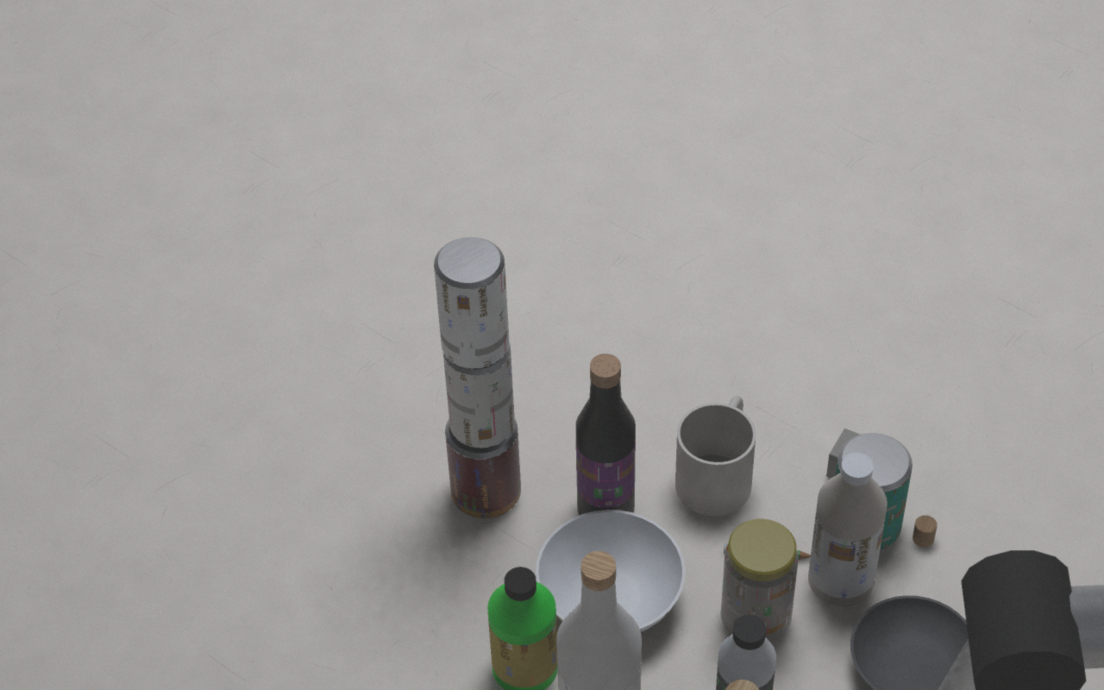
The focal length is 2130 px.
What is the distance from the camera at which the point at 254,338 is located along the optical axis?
2.39m

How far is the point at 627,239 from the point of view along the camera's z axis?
2.48m

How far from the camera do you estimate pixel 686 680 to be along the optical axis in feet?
6.86

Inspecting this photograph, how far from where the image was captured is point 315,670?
6.914 ft

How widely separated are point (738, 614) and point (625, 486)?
181 mm

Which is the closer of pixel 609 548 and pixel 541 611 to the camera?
pixel 541 611

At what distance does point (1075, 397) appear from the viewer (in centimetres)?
231.2

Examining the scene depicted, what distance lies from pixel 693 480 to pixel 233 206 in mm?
695

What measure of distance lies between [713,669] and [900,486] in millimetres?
259

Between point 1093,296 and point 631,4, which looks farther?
point 631,4

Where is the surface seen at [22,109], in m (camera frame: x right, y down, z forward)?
(-0.657, -0.292, 2.646)

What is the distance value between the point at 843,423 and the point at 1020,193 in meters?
0.42

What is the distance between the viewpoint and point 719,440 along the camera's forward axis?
7.370ft

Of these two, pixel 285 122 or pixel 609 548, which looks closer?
pixel 609 548

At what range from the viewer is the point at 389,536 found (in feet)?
7.25

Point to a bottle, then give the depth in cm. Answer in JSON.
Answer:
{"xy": [847, 534], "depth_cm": 205.0}

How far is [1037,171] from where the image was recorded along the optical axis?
2.54 meters

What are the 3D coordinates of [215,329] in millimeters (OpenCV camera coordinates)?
(-380, -18, 2403)
